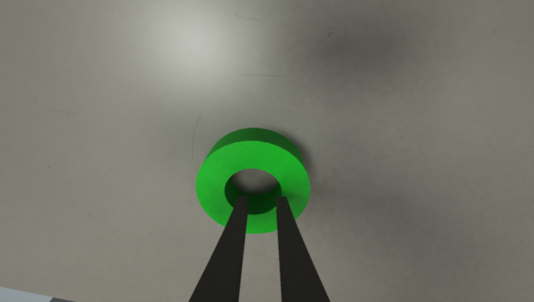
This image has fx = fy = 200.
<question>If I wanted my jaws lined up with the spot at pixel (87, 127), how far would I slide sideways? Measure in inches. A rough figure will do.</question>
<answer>4in left</answer>
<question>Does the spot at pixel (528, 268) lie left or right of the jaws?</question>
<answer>right</answer>
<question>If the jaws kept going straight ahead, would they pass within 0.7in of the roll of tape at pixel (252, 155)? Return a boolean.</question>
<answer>false</answer>
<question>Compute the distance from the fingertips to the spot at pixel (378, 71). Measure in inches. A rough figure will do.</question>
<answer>about 4in</answer>
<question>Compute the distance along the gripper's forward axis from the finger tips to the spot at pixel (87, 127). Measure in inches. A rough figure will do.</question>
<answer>about 1in</answer>
